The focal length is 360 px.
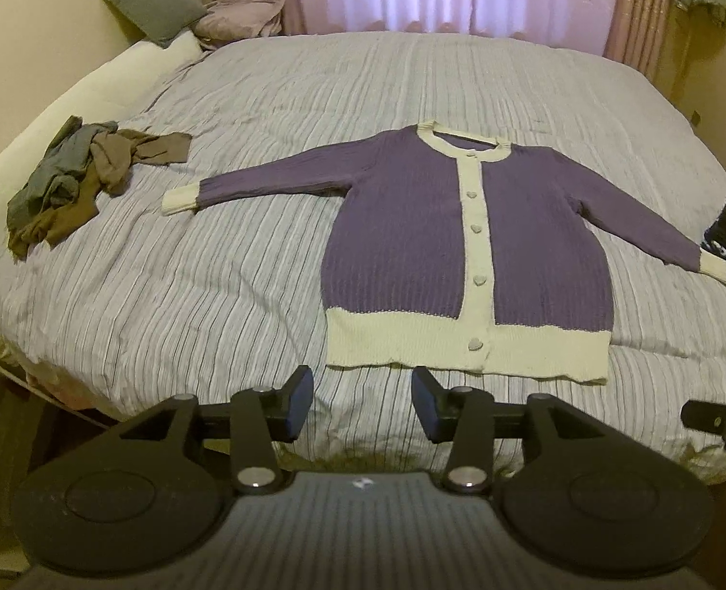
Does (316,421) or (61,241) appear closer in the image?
(316,421)

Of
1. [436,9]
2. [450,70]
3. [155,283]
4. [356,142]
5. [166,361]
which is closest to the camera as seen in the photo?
[166,361]

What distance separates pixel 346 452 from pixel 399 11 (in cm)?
200.6

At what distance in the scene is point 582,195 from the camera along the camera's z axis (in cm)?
58.0

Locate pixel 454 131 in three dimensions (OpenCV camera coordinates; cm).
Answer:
(20.3, -35.8, 71.4)

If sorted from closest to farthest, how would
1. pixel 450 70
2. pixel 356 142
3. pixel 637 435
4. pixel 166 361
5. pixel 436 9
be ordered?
pixel 637 435
pixel 166 361
pixel 356 142
pixel 450 70
pixel 436 9

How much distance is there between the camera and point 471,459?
66 millimetres

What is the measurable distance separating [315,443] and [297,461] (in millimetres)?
58

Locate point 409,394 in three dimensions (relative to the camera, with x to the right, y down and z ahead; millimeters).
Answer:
(53, 115, 402)

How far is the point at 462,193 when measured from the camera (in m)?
0.603

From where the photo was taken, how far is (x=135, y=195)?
2.053 ft

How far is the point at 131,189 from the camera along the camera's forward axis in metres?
0.633

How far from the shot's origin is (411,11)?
1451 mm

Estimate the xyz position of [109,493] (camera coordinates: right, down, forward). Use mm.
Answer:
(-47, 37, 47)

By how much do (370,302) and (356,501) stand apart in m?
0.428

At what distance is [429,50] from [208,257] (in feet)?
3.377

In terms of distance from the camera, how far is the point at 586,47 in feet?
4.307

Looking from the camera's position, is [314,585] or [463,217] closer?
[314,585]

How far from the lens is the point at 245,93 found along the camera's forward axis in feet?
2.984

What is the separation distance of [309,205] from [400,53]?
808 mm

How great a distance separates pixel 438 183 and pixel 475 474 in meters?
0.616

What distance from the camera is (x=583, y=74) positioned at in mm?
916

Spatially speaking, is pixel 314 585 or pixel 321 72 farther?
pixel 321 72
